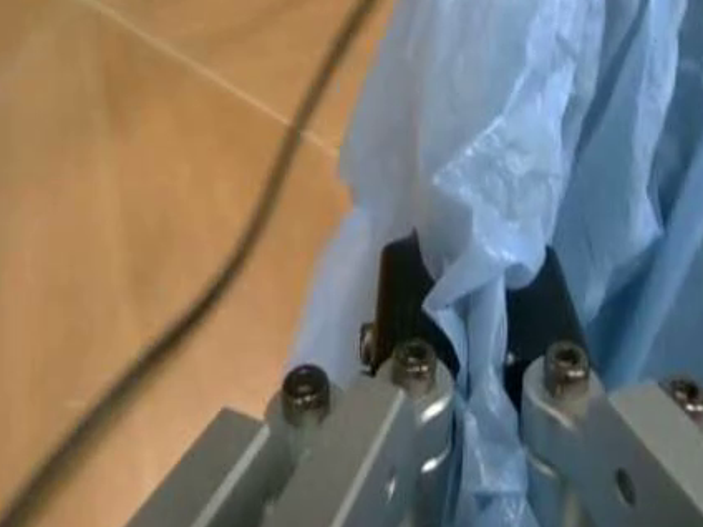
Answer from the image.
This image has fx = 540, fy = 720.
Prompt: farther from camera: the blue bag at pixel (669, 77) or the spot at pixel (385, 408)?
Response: the blue bag at pixel (669, 77)

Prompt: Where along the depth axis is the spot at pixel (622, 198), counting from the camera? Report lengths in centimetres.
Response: ~14.6 centimetres

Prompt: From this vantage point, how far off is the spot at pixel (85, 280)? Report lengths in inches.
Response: ~13.1 inches

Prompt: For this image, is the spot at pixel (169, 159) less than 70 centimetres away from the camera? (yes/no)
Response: yes

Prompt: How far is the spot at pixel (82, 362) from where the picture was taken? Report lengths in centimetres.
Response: ~31.6 centimetres

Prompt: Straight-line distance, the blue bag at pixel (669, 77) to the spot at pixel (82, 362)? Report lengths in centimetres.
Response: ~30.5 centimetres

